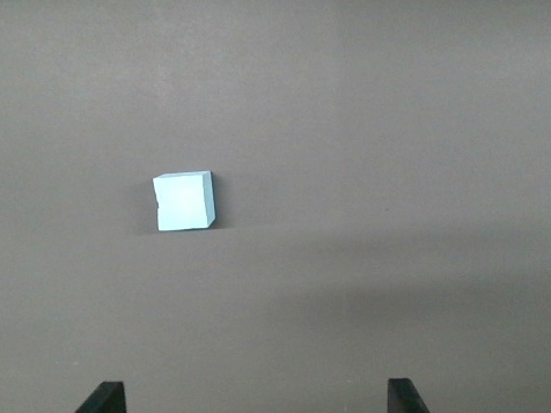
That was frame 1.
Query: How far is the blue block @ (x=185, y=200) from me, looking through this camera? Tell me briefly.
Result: Looks like 518 mm.
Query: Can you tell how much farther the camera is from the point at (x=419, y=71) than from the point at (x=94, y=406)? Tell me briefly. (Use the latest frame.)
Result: Close to 426 mm.
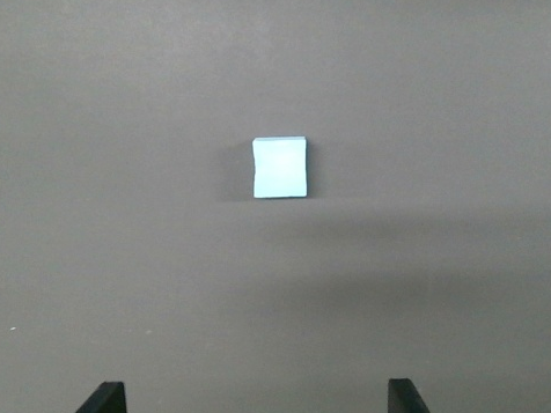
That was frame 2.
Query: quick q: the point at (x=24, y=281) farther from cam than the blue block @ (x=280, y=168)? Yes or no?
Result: yes
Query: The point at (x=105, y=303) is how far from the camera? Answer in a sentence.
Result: It's roughly 595 mm from the lens.
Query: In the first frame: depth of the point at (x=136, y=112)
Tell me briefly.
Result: Maybe 564 mm.
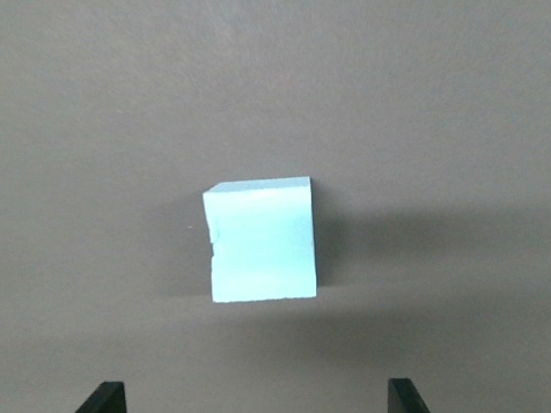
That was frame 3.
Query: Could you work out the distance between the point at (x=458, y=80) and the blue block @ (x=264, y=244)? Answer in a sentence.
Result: The distance is about 156 mm.
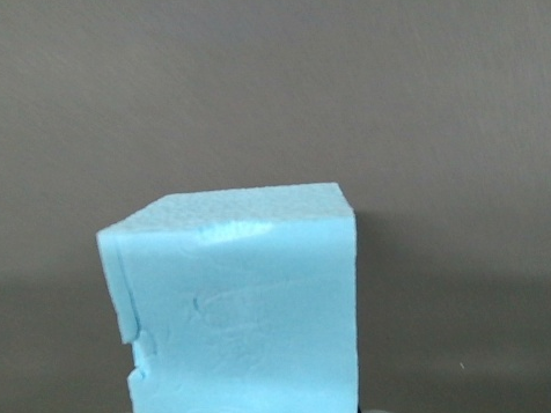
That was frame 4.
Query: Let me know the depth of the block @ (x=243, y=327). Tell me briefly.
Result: Approximately 96 mm.
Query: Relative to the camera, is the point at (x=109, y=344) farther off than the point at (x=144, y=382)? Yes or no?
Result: yes
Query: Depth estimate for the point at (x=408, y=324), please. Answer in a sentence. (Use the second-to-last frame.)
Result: I'd say 298 mm.
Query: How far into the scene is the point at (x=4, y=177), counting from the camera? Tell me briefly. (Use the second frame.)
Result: 563 mm.
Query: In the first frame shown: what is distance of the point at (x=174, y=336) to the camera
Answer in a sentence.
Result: The point at (x=174, y=336) sits about 610 mm away.
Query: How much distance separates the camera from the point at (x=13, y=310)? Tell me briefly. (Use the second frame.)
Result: Estimated at 600 mm.
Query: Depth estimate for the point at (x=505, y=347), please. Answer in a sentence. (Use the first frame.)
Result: The camera is 611 mm from the point at (x=505, y=347).
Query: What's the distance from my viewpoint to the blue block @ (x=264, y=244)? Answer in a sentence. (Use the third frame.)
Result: I'd estimate 231 mm.
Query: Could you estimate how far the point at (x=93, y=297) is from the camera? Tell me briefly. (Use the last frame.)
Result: 204 mm from the camera.
